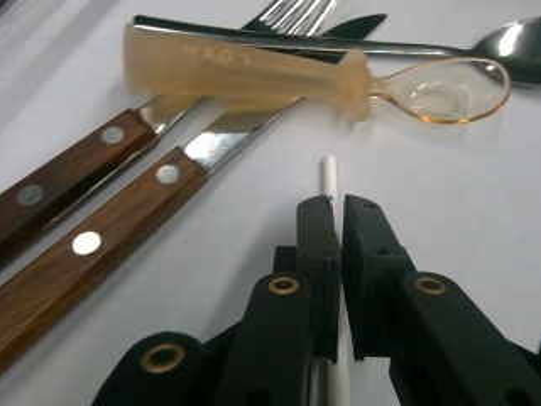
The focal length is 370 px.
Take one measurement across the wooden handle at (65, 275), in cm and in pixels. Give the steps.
Physical span ≈ 1.4 cm
Endpoints: (46, 252), (82, 295)
Apparent span = sqrt((82 - 46)^2 + (295 - 252)^2) = 56 px
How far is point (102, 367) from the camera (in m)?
0.09
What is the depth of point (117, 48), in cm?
13.4
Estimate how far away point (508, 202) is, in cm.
12.9
